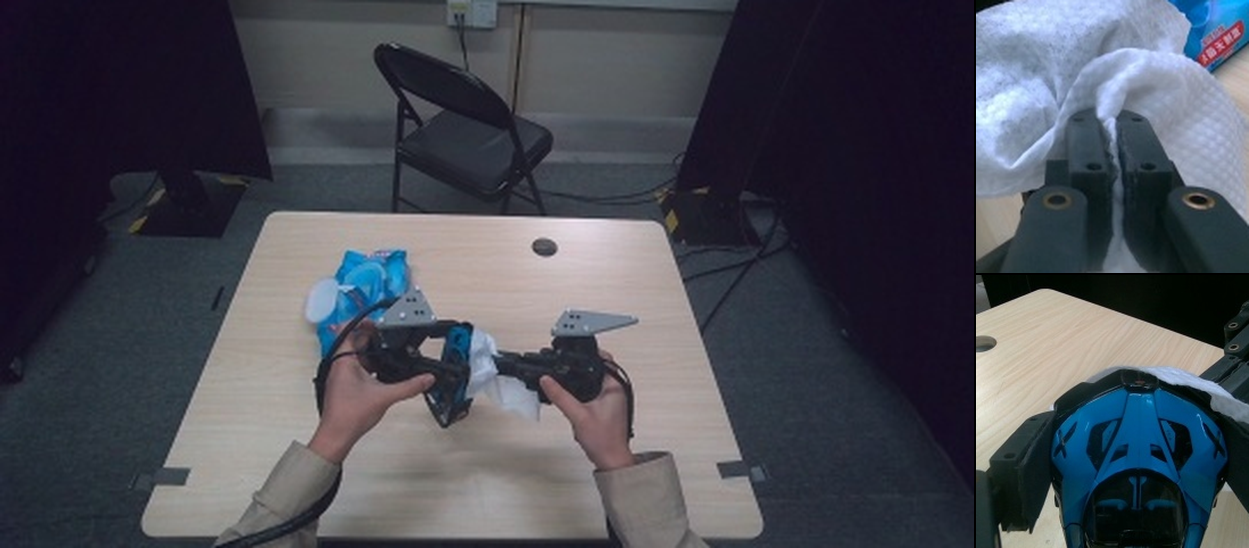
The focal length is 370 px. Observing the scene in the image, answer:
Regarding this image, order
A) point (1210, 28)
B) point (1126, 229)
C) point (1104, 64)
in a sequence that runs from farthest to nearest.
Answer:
point (1210, 28)
point (1104, 64)
point (1126, 229)

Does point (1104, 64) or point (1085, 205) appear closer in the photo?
point (1085, 205)

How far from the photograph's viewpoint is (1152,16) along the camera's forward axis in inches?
5.30

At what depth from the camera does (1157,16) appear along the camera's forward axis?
137mm

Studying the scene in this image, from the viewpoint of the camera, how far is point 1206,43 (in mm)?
325

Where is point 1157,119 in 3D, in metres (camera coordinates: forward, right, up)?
(0.121, 0.014, 0.006)

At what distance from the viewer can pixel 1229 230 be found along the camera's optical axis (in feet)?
0.213

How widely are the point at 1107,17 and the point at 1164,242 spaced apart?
7.0 centimetres

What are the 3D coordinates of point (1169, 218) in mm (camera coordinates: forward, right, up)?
(72, 10, -15)

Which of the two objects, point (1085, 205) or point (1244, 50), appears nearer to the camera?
point (1085, 205)

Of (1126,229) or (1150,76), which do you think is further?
(1150,76)

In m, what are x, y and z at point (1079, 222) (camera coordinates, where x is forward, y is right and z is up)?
(0.065, -0.006, -0.015)

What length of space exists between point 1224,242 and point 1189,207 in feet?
0.035

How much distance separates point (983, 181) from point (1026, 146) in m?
0.015

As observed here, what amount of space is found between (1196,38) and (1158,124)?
0.731 feet

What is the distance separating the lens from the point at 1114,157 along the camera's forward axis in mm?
97

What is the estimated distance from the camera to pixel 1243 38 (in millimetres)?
341

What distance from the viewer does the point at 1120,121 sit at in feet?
0.332

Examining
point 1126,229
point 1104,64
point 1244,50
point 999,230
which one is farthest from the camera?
point 1244,50

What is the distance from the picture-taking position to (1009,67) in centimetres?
10.3

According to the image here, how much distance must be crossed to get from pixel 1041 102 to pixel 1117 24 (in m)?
0.036

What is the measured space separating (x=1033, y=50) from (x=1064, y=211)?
0.054m

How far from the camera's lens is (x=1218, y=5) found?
1.088 ft
